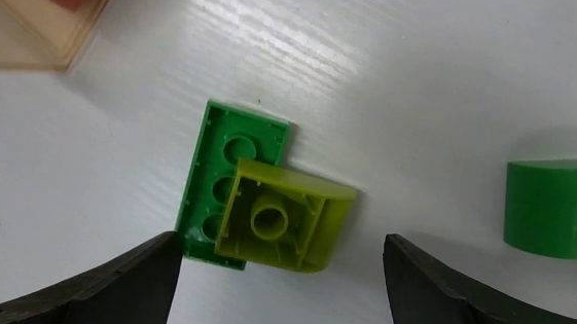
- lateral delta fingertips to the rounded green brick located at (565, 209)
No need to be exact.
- From here, 10 centimeters right.
